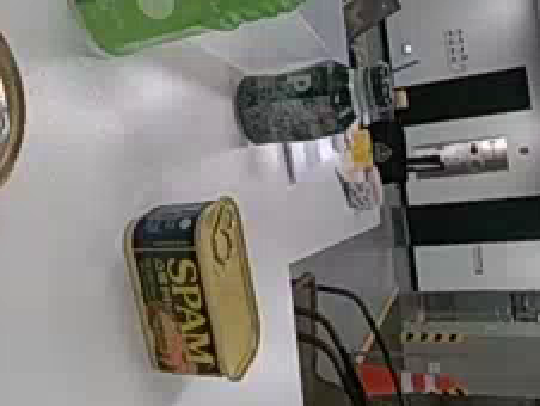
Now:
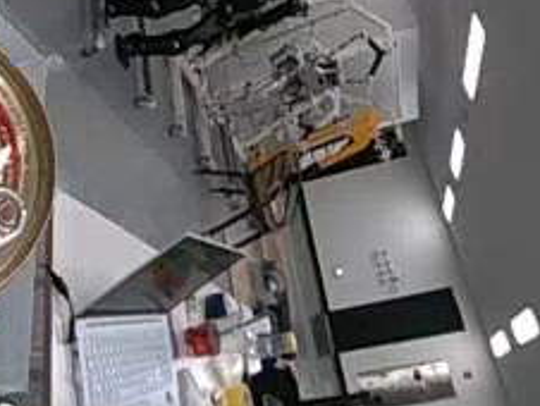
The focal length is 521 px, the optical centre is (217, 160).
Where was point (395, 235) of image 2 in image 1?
[475, 12]
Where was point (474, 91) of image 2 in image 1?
out of view
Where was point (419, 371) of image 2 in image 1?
[476, 146]
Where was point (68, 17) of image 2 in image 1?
out of view
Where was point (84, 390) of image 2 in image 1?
hidden
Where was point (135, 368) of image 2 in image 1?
hidden
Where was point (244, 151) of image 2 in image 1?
out of view
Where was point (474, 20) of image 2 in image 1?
out of view
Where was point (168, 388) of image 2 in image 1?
hidden
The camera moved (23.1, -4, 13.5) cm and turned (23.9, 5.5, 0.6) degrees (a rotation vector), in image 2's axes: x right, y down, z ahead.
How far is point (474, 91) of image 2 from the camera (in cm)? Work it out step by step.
In image 1: out of view, so can't triangulate
Depth by eye ≈ 475.8 cm
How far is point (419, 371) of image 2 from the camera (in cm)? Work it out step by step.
In image 1: (476, 146)
Lens distortion: small
With the camera's turn undone = (476, 146) rotated by (-23.9, -5.5, -0.6) degrees = (434, 367)
Disparity in x = 434 - 419 = 15 px
Pixels from centre = 434 - 217 = 217 px
Depth = (focal length * move right - pixels from centre * move ahead) / disparity = (521 * 23.1 - 217 * 13.5) / 15 = (12035.1 - 2929.5) / 15 = 9105.6 / 15 = 607.0 cm
